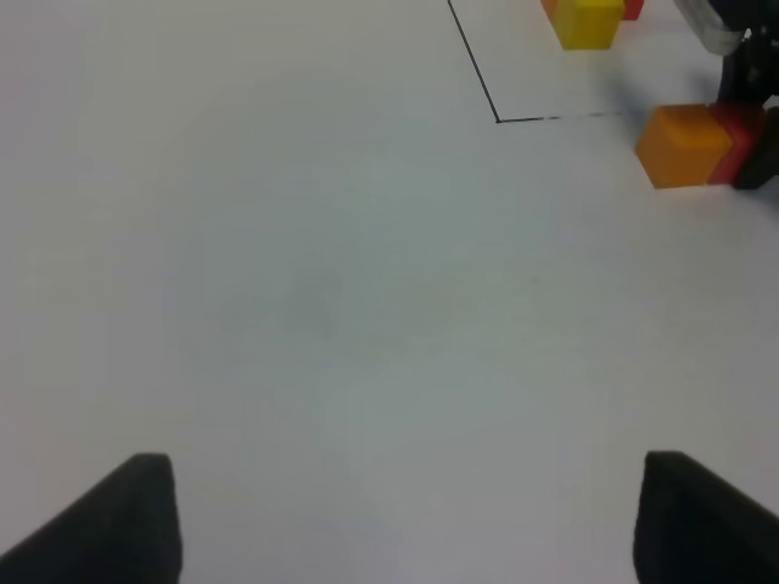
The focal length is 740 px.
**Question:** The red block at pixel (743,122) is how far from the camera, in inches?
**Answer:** about 19.4 in

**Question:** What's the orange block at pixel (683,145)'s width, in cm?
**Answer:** about 6.3 cm

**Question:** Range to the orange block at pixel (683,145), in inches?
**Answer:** about 19.0 in

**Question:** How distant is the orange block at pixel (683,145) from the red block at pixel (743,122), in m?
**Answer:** about 0.048 m

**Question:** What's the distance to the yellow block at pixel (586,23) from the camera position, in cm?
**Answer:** about 58.7 cm

